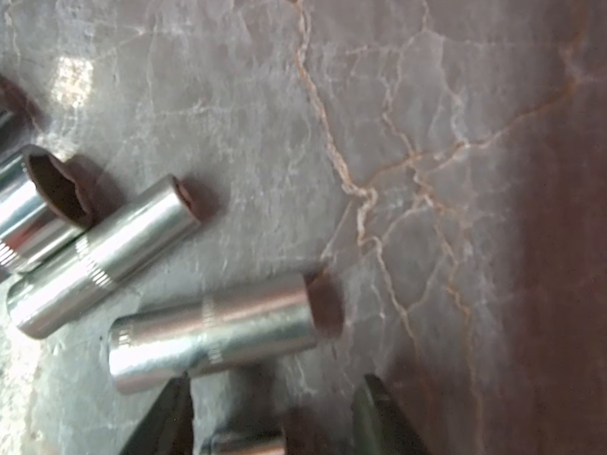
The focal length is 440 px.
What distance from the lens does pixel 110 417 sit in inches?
4.73

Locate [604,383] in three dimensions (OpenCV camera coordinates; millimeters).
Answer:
(77, 36, 128)

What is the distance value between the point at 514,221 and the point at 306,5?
80mm

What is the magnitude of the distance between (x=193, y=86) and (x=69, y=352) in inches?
2.93

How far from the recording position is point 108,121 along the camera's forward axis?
0.117m

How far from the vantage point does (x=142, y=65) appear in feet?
0.384

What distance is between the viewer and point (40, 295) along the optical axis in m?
0.109

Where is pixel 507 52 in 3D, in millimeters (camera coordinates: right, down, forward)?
(57, -46, 124)

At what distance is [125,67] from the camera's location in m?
0.117

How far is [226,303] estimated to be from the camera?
11.0 cm

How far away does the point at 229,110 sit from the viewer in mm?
119

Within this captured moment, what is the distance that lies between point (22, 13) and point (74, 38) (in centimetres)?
1.7

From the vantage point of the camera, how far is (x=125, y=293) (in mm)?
119

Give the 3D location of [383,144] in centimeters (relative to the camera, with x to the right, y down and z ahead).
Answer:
(2.2, -2.2, 12.3)

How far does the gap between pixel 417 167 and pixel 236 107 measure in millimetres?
52

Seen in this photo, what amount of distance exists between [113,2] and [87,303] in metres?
0.078

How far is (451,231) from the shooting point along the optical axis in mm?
125

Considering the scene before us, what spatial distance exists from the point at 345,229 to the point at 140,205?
0.054 metres
